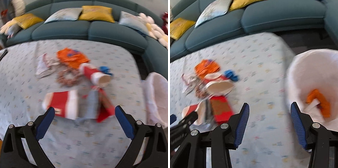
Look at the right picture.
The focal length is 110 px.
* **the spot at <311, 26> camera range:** 71.4 centimeters
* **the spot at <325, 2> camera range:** 54.8 centimeters
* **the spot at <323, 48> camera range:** 79.0 centimeters
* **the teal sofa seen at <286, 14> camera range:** 64.2 centimeters
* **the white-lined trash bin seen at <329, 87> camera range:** 35.1 centimeters
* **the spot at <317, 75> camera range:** 34.1 centimeters
